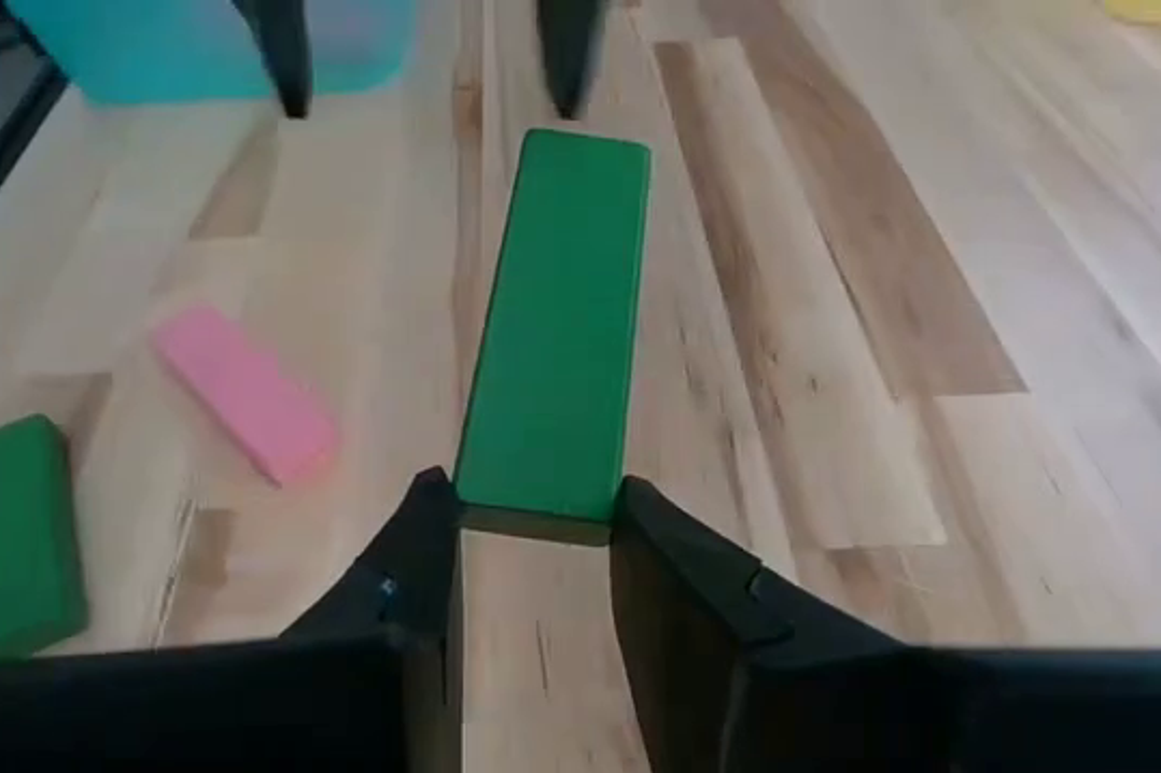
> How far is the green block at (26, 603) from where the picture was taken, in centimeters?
19 centimeters.
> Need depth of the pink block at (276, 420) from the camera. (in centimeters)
22 centimeters.
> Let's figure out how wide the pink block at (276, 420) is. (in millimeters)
26 millimeters.
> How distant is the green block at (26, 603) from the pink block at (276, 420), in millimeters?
82 millimeters.
